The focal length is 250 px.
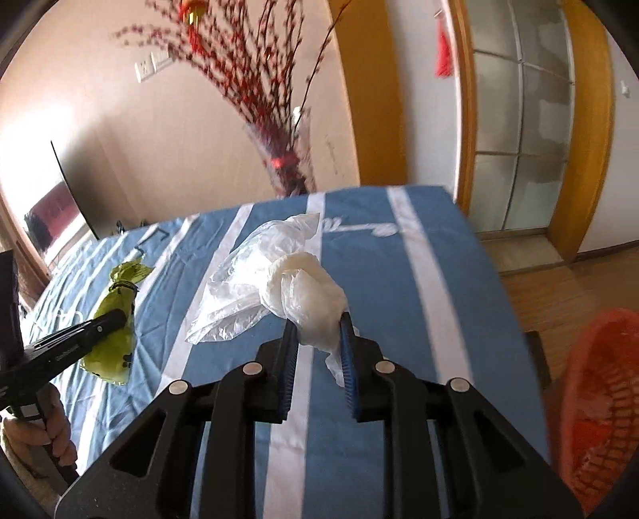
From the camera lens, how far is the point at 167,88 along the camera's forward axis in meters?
0.557

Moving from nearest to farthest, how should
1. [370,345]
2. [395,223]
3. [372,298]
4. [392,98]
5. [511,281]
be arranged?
[370,345], [372,298], [395,223], [392,98], [511,281]

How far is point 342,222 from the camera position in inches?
13.72

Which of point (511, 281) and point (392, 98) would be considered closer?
point (392, 98)

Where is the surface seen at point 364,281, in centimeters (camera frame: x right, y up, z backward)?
(4.9, -2.3, -26.2)

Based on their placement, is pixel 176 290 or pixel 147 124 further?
pixel 147 124

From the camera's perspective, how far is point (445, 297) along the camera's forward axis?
224 mm

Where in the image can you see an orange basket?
(600,400)

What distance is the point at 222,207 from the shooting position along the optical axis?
893 millimetres

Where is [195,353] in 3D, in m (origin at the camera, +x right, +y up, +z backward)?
(-0.132, -0.101, -0.227)

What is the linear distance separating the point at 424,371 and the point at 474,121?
0.783 meters

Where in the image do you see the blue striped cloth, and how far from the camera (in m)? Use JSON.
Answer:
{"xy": [440, 320], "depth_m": 0.207}

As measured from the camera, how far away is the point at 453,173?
0.736 metres

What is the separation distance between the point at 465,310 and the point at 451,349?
47 millimetres

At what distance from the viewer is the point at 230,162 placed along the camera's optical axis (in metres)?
0.765

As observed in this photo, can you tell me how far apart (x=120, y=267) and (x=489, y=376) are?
16.55 inches

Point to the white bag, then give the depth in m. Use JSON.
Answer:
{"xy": [308, 296], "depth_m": 0.121}

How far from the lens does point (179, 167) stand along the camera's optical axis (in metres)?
0.773

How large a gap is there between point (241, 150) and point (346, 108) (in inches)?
14.27

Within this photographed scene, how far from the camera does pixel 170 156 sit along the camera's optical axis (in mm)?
739
